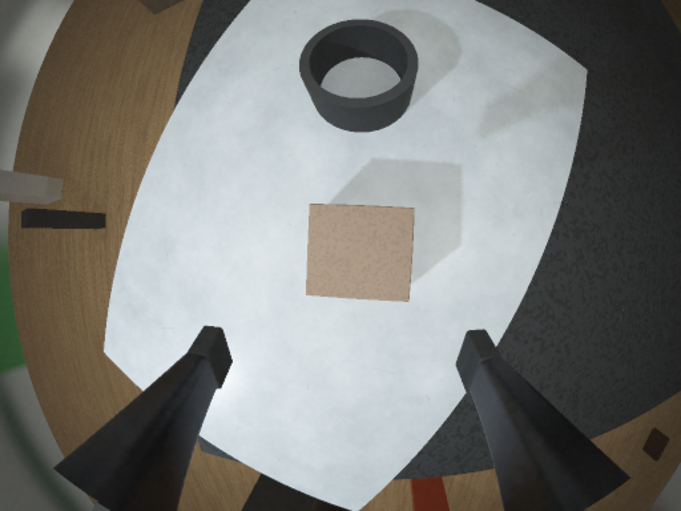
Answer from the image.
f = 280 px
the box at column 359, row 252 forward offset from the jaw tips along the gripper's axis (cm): 9.4
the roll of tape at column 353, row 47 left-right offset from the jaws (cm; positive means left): -0.6
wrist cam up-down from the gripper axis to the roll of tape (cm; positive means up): 16.3
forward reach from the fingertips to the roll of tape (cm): 18.6
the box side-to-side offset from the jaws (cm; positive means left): -0.9
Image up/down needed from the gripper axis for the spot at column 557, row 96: up
